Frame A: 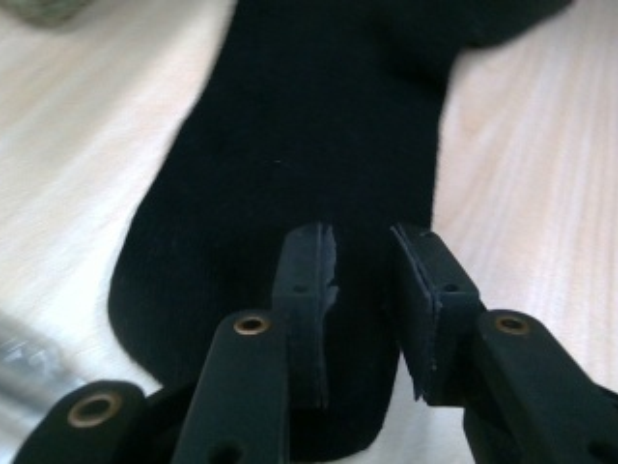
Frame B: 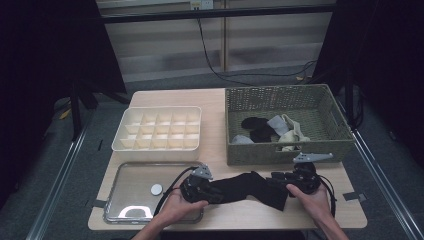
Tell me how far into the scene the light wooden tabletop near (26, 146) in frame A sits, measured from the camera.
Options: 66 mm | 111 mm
111 mm
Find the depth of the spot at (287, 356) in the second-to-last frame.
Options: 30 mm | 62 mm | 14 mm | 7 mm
62 mm
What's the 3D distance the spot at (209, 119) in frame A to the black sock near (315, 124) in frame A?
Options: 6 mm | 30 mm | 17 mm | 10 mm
30 mm
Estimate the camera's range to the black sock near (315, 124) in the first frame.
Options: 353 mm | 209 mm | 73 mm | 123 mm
123 mm
